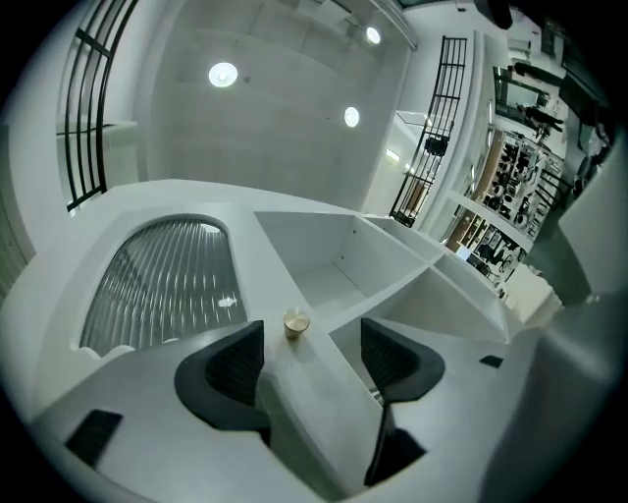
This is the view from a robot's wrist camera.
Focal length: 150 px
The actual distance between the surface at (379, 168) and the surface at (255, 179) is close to 4.22 m.
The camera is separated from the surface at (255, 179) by 3.93 m.
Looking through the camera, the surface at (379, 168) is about 4.72 m away.
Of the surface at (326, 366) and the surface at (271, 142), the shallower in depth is the surface at (326, 366).
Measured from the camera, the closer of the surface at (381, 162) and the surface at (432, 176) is the surface at (432, 176).
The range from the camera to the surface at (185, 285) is 0.15 m.
